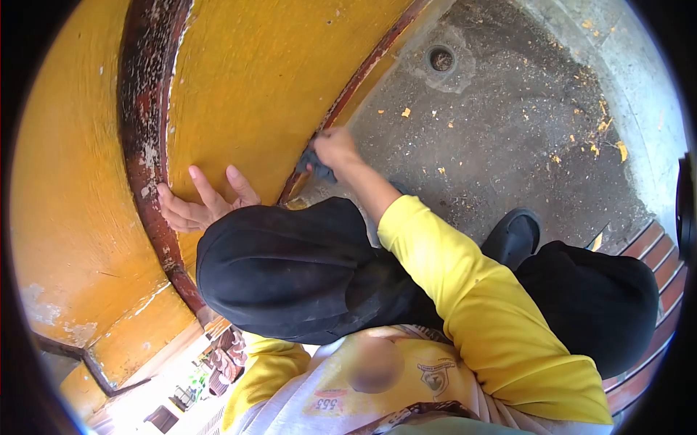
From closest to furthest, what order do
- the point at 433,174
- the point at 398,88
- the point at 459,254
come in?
1. the point at 459,254
2. the point at 398,88
3. the point at 433,174

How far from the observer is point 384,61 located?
31.5 cm

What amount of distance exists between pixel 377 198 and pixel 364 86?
0.207 m

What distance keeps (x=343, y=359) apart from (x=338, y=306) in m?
0.097

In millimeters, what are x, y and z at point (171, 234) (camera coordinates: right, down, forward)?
(-271, 37, 252)

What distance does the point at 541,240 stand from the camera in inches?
13.78

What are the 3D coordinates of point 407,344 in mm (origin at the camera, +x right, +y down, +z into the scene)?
(68, 166, 233)

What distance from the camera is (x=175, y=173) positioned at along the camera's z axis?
0.555ft

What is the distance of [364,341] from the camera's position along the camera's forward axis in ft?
0.822

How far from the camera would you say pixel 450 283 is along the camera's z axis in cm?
24.2

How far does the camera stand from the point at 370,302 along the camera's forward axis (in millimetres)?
257

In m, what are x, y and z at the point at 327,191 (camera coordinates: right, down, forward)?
(-0.066, -0.048, 0.594)

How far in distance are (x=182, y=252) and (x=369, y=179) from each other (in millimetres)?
327

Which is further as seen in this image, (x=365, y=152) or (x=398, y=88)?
(x=365, y=152)

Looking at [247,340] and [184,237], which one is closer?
[184,237]

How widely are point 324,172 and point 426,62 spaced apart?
29.5 cm

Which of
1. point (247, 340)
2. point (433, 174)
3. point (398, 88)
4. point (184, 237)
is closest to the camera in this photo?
point (184, 237)

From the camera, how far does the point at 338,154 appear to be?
0.341 metres

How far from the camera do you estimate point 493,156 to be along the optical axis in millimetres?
362

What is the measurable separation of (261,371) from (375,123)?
49.5cm

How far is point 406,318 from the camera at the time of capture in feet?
0.991

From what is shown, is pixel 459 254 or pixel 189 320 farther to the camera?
pixel 189 320

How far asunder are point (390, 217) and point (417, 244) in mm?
54
